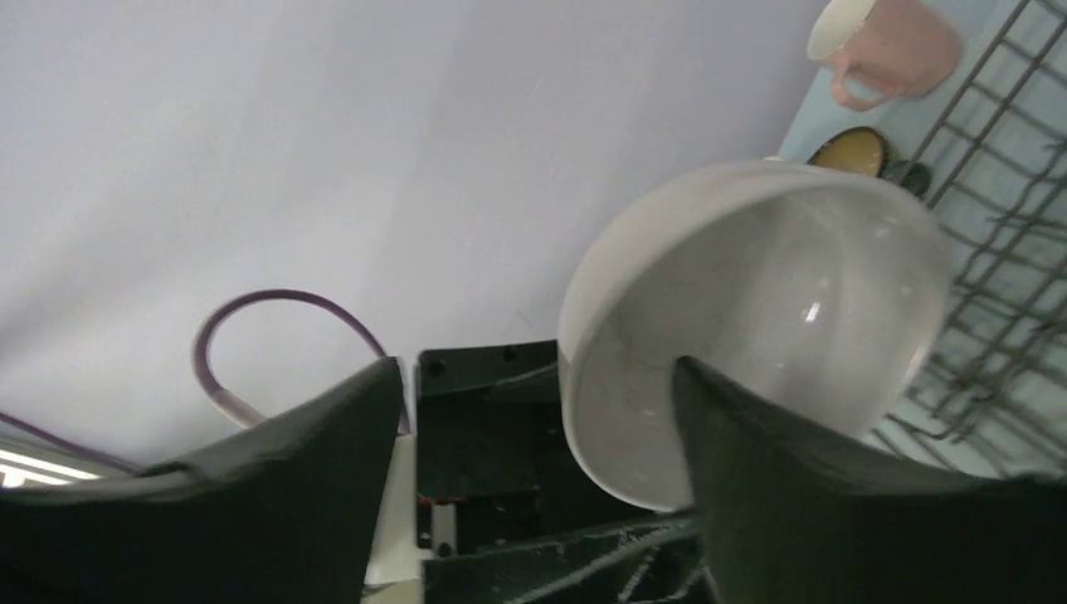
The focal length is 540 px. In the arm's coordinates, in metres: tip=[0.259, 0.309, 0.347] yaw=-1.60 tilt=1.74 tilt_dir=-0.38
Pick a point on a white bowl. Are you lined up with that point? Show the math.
White bowl: at (768, 271)
Where the gripper would land if lowered straight down: (583, 386)
Error right in the picture ≈ 0.046 m
Error up in the picture ≈ 0.024 m
Picture right, in the arm's axes = (cos(yaw), sin(yaw)) = (cos(-1.60), sin(-1.60)) = (-0.029, -1.000)
Picture up, in the arm's axes = (-sin(yaw), cos(yaw)) = (1.000, -0.029)
Move = error right × picture right + error up × picture up = 0.046 × (-0.029, -1.000) + 0.024 × (1.000, -0.029) = (0.023, -0.047) m
Goal = tip + move = (0.259, 0.309) + (0.023, -0.047) = (0.282, 0.262) m
Distance to move = √(0.023² + (-0.047)²) = 0.052 m
Lined up (within 0.02 m)? 0.052 ≥ 0.02, so no
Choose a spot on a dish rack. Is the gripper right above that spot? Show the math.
Dish rack: at (975, 422)
Where the gripper would land if lowered straight down: (583, 386)
Error right in the picture ≈ -0.014 m (measured parallel to the ground, though from here the point appears right of the landing spot)
Error up in the picture ≈ 0.162 m (measured parallel to the ground, though from here the point appears below the landing spot)
Picture right, in the arm's axes = (cos(yaw), sin(yaw)) = (cos(-1.60), sin(-1.60)) = (-0.029, -1.000)
Picture up, in the arm's axes = (-sin(yaw), cos(yaw)) = (1.000, -0.029)
Move = error right × picture right + error up × picture up = -0.014 × (-0.029, -1.000) + 0.162 × (1.000, -0.029) = (0.162, 0.009) m
Goal = tip + move = (0.259, 0.309) + (0.162, 0.009) = (0.421, 0.318) m
Distance to move = √(0.162² + 0.009²) = 0.162 m
Lined up (within 0.02 m)? 0.162 ≥ 0.02, so no
